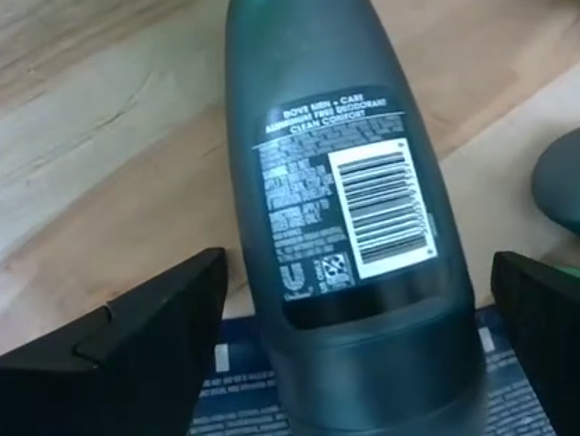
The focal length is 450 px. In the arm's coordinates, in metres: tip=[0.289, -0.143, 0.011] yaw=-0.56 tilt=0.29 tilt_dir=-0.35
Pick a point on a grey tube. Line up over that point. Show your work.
Grey tube: at (349, 199)
Going straight down, the gripper lands at: (361, 268)
Error right in the image ≈ -0.011 m
Error up in the image ≈ 0.026 m
Image right, in the arm's axes = (cos(yaw), sin(yaw)) = (cos(-0.56), sin(-0.56)) = (0.847, -0.531)
Image up, in the arm's axes = (-sin(yaw), cos(yaw)) = (0.531, 0.847)
Move = error right × image right + error up × image up = -0.011 × (0.847, -0.531) + 0.026 × (0.531, 0.847) = (0.004, 0.028) m
Goal = tip + move = (0.289, -0.143) + (0.004, 0.028) = (0.293, -0.115) m
Distance to move = √(0.004² + 0.028²) = 0.028 m
Lined up already (within 0.02 m)? 0.028 ≥ 0.02, so no
